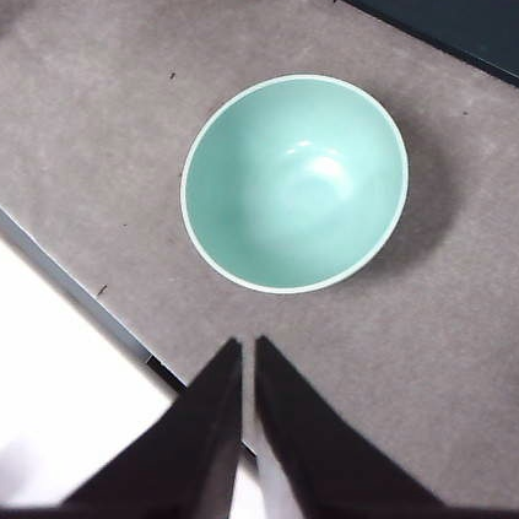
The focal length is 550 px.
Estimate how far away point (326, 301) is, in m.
0.318
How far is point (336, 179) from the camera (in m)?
0.332
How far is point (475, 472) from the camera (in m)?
0.272
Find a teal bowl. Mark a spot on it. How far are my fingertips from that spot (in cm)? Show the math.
Where the fingertips would meet: at (249, 355), depth ~ 12.3 cm
Teal bowl: at (296, 184), depth ~ 34.0 cm
Ahead = object depth - fingertip depth = 34.0 - 12.3 = 21.7 cm
Right of the fingertips ~ 3.0 cm
Down from the fingertips ~ -5.3 cm
Total distance = sqrt(ahead**2 + right**2 + down**2) = sqrt(21.7**2 + 3.0**2 + (-5.3)**2) = 22.5 cm
